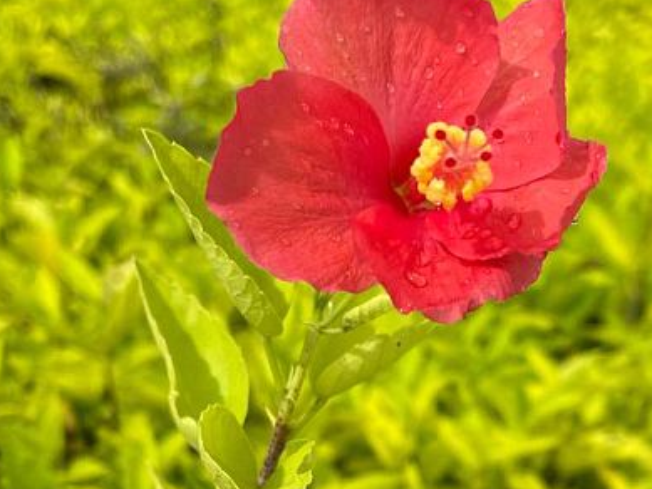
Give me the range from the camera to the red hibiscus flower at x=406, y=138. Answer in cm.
Approximately 49.9 cm.
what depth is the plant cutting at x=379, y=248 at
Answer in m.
Approximately 0.474 m.
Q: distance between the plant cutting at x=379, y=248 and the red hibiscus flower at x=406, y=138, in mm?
Approximately 41 mm.
